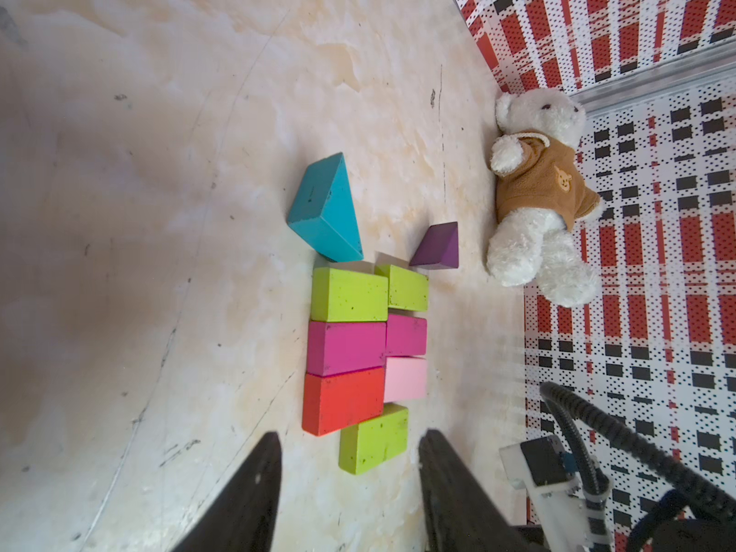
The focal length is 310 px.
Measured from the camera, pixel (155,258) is 12.1 cm away.
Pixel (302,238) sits 18.0 cm from the camera.
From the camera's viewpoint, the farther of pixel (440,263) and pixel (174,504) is pixel (440,263).
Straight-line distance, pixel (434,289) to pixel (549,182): 25.7 cm.
